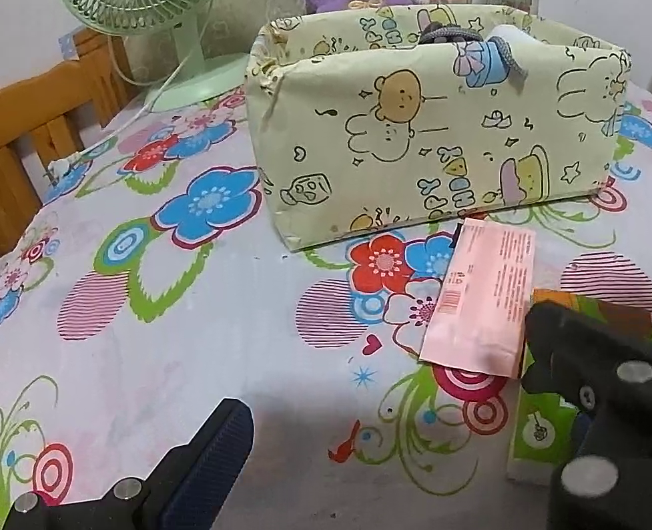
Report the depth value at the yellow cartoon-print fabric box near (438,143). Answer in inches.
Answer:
7.0 inches
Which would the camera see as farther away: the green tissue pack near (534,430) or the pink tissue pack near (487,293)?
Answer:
The pink tissue pack
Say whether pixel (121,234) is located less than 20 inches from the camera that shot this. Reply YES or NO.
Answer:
YES
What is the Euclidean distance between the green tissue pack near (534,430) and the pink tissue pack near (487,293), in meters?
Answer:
0.071 meters
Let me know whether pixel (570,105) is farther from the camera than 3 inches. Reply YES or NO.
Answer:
YES
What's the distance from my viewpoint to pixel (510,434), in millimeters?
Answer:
128 millimeters
